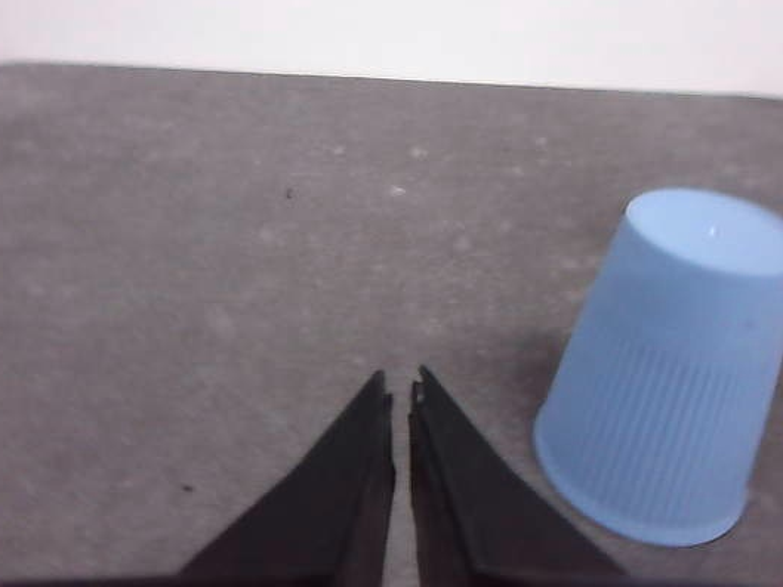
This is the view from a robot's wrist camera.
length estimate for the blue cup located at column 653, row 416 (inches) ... 5.1
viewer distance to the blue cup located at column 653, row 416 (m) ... 0.230
